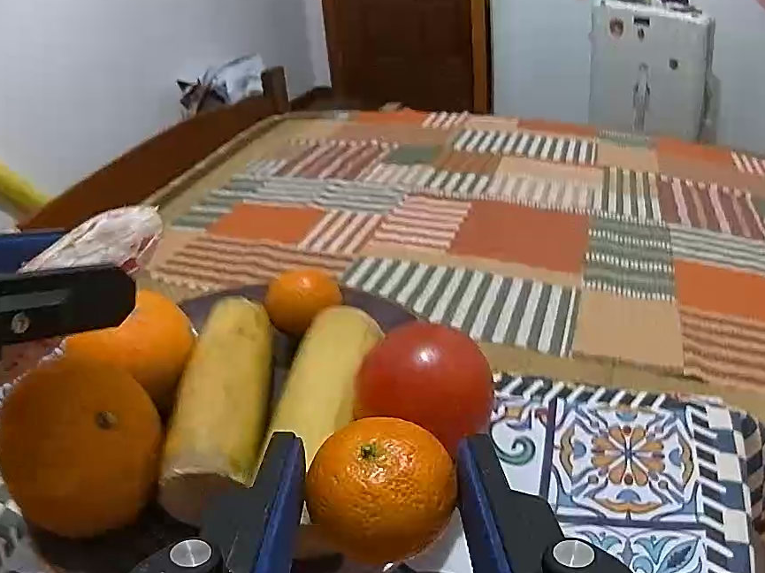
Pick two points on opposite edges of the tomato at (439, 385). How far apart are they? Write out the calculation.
Physical size ≈ 4.5 cm
Endpoints: (365, 357), (492, 406)
Apparent size = √((492 − 365)² + (406 − 357)²) = 136 px
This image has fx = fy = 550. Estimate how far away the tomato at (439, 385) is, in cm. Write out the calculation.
Depth = focal length × physical size / apparent size = 550 × 4.5 / 136 = 18.2 cm
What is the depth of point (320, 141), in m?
1.135
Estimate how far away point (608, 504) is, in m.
0.189
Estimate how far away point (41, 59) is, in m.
1.208
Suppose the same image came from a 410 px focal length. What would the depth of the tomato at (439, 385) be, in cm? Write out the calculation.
Depth = focal length × physical size / apparent size = 410 × 4.5 / 136 = 13.6 cm
